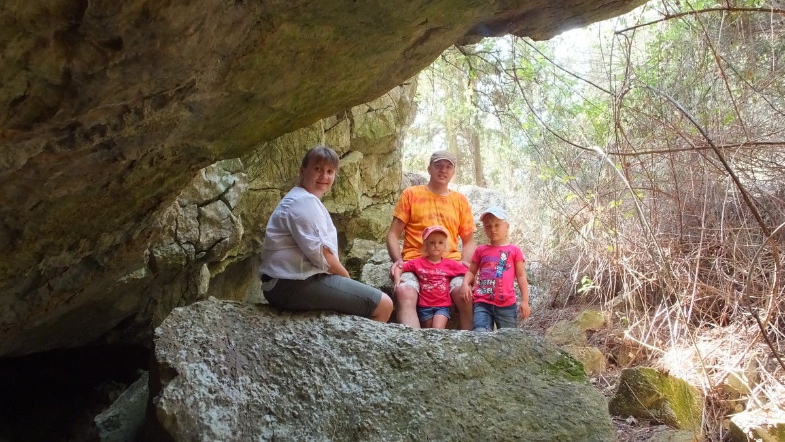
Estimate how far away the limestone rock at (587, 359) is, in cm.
454.7
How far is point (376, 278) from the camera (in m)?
4.414
